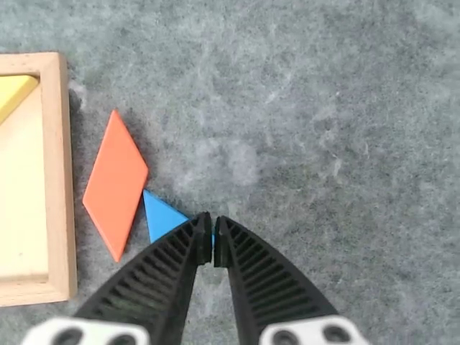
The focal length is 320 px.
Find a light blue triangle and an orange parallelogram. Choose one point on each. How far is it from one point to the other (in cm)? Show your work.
Light blue triangle: at (162, 214), depth ≈ 16.2 cm
Orange parallelogram: at (115, 183), depth ≈ 16.1 cm
Difference in the image plane ≈ 2.8 cm
Depth difference = 16.2 - 16.1 = 0.1 cm
Straight-line distance = √(difference in the image plane² + depth difference²) = √(2.8² + 0.1²) = 2.8 cm
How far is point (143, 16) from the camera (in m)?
0.173
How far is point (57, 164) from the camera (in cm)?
15.9
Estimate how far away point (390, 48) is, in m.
0.181
